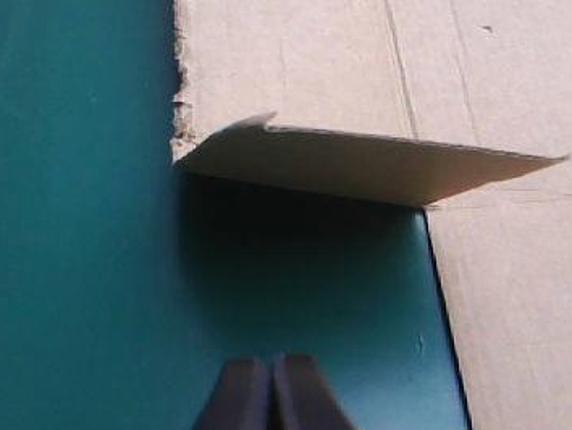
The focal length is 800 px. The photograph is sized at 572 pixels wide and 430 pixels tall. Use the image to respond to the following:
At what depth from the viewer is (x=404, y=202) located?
30.2cm

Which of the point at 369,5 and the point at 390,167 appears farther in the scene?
the point at 369,5

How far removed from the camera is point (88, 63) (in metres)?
0.343

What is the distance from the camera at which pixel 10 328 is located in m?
0.276

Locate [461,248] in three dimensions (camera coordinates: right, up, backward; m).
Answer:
(0.064, -0.012, -0.294)

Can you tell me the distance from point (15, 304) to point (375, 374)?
128mm

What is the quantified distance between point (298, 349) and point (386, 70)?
0.132 meters

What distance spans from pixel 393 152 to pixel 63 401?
13.5 cm

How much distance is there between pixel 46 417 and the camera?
0.260m

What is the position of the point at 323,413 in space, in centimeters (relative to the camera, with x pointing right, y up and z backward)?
(0.5, -2.4, -9.7)

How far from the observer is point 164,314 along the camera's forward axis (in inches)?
11.01

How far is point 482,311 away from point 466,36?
0.432 feet

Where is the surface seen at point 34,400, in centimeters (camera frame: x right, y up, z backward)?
(-8.3, -6.1, -26.3)

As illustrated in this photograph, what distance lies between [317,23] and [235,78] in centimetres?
4.8

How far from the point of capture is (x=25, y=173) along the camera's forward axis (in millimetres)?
311

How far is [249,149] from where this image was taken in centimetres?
26.4

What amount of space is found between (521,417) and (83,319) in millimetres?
150

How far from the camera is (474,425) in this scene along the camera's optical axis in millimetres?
260

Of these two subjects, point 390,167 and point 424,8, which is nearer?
point 390,167

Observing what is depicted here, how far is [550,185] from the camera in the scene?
309 mm
